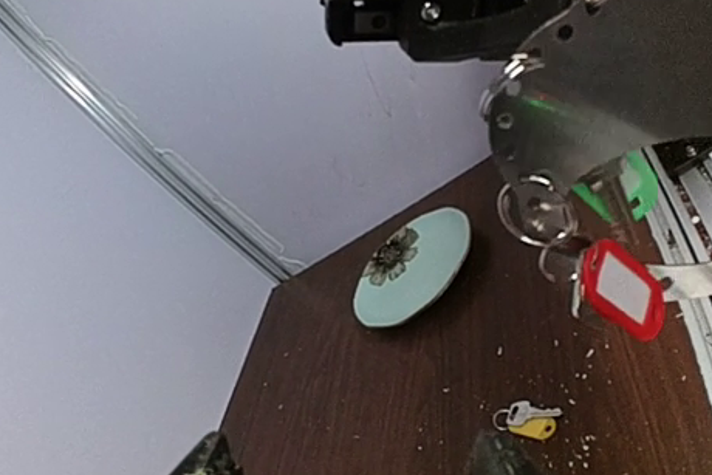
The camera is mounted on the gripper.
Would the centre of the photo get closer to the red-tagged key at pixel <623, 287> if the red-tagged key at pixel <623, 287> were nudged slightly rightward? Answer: no
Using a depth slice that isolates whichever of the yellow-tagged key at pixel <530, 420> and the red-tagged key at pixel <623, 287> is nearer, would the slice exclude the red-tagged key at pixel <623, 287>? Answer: no
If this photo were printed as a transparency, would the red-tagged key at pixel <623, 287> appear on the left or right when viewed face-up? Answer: right
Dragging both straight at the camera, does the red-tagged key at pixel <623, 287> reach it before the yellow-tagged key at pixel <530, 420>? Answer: yes
